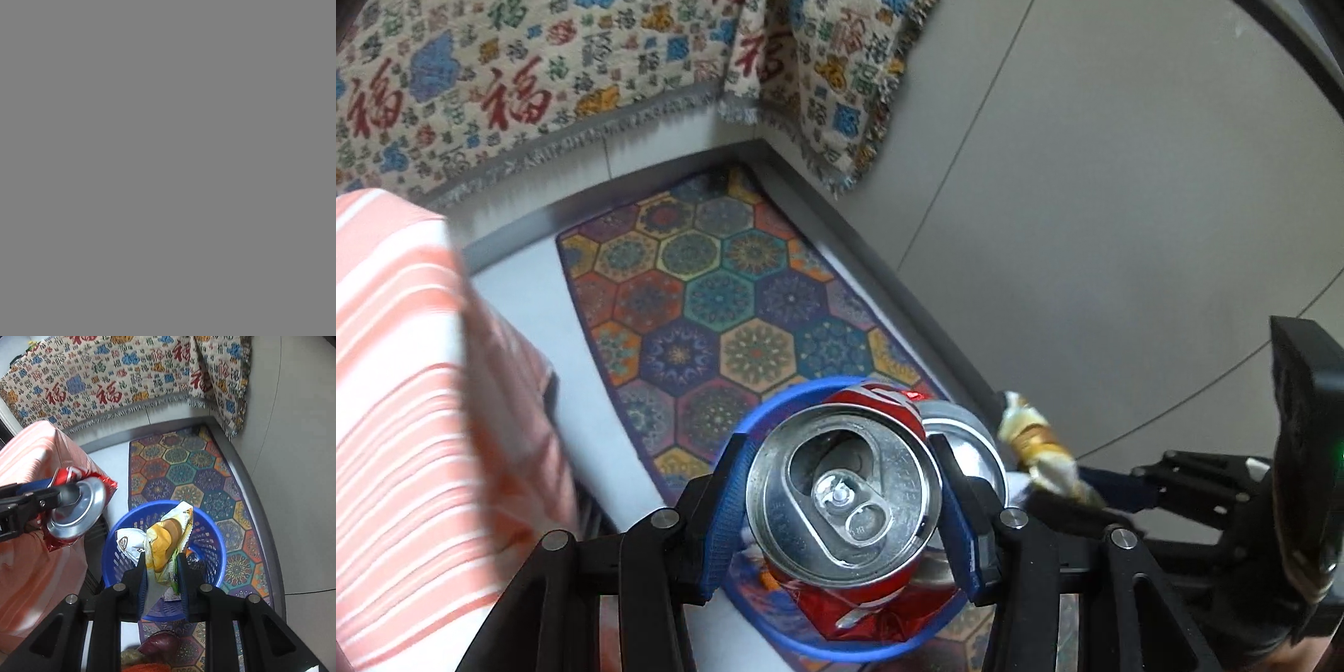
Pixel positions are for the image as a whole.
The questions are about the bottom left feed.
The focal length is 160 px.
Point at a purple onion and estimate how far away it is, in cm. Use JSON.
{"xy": [160, 644], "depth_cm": 38.3}
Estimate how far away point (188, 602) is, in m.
0.070
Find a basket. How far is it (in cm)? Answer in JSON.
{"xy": [116, 558], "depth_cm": 35.9}
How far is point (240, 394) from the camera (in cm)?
33.2
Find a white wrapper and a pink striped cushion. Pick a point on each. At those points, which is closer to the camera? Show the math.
White wrapper: at (131, 543), depth ≈ 14.6 cm
Pink striped cushion: at (36, 458), depth ≈ 20.4 cm
Comparison: 14.6 < 20.4
Closer to the camera: white wrapper
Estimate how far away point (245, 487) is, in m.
0.604
